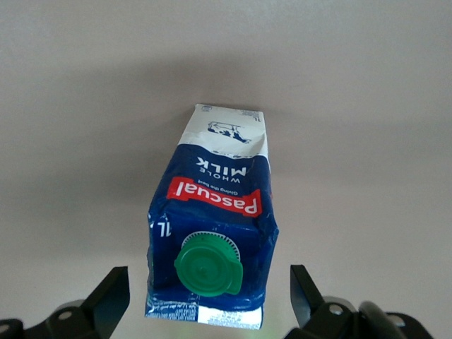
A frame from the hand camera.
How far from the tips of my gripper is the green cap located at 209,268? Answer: about 0.030m
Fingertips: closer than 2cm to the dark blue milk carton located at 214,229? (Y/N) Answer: N
